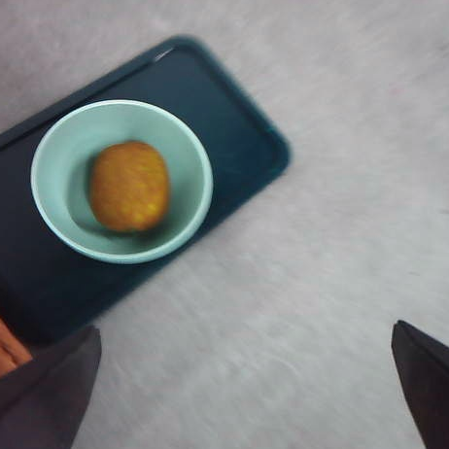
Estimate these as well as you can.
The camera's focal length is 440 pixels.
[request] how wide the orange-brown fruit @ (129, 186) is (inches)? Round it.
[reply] 2 inches.
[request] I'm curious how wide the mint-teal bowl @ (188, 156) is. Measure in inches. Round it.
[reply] 5 inches.
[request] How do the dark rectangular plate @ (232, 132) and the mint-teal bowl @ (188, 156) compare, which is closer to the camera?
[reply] The mint-teal bowl.
